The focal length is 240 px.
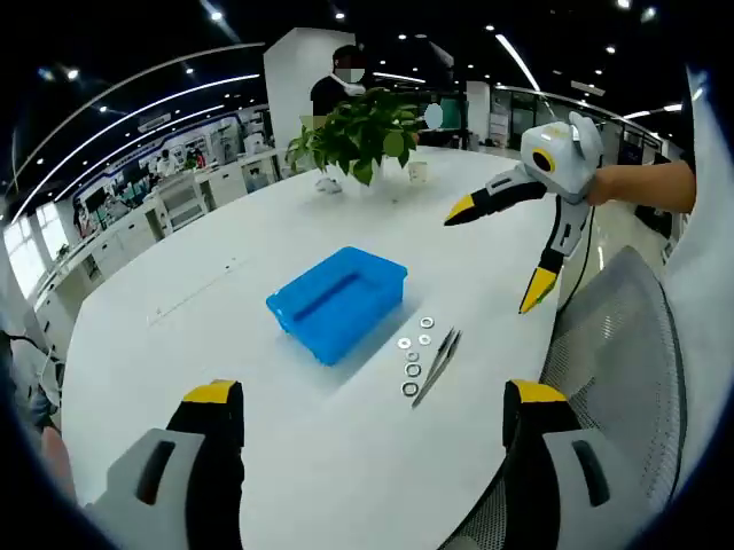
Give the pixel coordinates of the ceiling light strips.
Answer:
[140, 116]

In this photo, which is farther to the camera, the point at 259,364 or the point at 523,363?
the point at 259,364

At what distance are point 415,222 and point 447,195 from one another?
0.777 feet

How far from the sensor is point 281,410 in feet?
0.758

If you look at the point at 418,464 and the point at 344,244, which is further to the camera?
the point at 344,244

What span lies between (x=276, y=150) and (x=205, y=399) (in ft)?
10.767

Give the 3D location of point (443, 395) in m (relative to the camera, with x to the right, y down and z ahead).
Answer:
(0.078, 0.132, 0.235)

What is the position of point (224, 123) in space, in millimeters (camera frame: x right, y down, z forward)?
(-3330, -3455, 3888)

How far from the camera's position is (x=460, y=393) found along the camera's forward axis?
233mm

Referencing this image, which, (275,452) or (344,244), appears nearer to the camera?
(275,452)

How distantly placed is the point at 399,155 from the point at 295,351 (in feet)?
1.932

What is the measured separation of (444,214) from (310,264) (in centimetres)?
36.2

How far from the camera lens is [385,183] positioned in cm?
84.5

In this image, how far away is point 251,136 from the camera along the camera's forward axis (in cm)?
272.5

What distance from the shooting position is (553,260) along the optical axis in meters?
0.184

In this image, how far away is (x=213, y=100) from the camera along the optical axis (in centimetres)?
345.1

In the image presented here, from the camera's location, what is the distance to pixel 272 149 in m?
2.953

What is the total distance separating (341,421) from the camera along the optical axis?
22.1 centimetres
